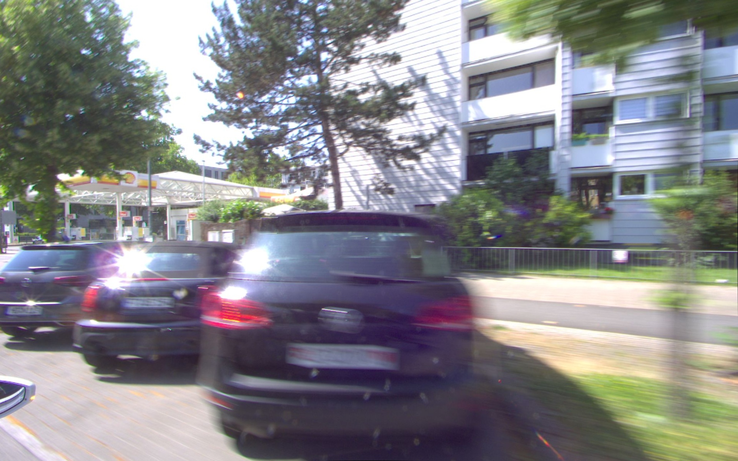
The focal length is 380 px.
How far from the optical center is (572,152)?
1431 centimetres

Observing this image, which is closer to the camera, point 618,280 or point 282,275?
point 282,275

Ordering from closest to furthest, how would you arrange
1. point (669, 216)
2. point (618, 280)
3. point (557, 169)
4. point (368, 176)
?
point (618, 280) < point (669, 216) < point (557, 169) < point (368, 176)

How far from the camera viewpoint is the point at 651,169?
13263 mm

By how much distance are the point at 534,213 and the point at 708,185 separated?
11.9 meters

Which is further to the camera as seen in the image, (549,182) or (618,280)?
(549,182)

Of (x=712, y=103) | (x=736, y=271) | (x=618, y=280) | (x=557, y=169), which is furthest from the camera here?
(x=557, y=169)

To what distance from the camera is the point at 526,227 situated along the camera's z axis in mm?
13138

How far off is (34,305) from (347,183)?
16995mm

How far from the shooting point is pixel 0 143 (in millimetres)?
7677

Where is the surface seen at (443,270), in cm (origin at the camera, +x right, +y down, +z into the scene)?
(45, 19, 230)

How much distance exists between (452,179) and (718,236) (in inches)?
382

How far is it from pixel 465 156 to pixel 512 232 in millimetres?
6800

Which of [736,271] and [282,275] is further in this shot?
[736,271]

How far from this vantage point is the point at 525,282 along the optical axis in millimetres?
9961

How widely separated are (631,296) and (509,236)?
15.4 ft

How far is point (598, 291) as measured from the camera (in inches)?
338

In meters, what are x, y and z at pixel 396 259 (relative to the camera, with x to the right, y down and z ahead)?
(0.19, 0.14, 2.65)

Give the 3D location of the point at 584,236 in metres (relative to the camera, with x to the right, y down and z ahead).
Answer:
(6.84, -0.03, 12.02)

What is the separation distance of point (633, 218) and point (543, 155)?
3.80 meters

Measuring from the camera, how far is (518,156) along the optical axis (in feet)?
53.9

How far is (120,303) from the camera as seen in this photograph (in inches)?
151

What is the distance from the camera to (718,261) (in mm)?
11844
